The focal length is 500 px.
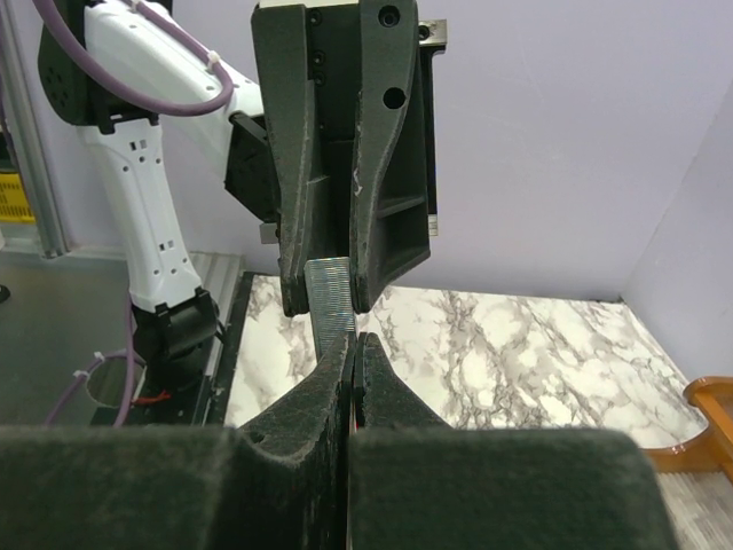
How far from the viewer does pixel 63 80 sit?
425 mm

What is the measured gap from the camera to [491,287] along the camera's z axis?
37.85 inches

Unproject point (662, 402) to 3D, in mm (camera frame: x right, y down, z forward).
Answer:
(453, 195, 741)

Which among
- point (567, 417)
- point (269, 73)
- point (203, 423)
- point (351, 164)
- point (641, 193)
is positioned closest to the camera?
point (269, 73)

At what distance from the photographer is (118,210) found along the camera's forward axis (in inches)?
19.24

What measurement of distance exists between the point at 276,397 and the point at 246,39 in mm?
482

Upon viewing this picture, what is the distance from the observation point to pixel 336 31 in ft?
0.631

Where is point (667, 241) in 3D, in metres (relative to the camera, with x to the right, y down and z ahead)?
(0.540, -0.061, 0.873)

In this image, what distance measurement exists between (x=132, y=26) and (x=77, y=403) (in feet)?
1.443

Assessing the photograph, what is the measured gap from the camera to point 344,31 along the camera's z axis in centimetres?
19.2

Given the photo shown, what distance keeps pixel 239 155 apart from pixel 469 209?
0.586 meters

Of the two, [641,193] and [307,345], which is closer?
[307,345]

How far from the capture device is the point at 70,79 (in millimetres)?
417

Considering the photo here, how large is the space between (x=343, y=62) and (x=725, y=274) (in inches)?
30.95

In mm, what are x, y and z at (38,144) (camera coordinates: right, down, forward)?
(-475, -188, 726)

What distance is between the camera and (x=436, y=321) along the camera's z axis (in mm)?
824

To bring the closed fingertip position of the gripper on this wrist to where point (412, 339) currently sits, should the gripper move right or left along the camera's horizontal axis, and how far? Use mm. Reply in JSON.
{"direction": "right", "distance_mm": 75}

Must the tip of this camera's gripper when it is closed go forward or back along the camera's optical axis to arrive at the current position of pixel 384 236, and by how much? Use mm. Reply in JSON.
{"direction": "forward", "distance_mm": 20}

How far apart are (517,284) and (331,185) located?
2.688 ft

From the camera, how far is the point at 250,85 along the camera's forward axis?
0.368 meters

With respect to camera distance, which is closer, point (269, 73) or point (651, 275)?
point (269, 73)

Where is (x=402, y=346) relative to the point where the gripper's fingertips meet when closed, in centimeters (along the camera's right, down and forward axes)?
(5.7, 9.0, 61.6)

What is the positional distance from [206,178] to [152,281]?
323 millimetres

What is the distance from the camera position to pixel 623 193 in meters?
0.857

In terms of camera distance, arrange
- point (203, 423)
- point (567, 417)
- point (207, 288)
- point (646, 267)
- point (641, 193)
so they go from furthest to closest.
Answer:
point (646, 267) → point (641, 193) → point (207, 288) → point (567, 417) → point (203, 423)

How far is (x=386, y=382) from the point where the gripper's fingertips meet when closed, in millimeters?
48

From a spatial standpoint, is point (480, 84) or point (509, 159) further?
point (509, 159)
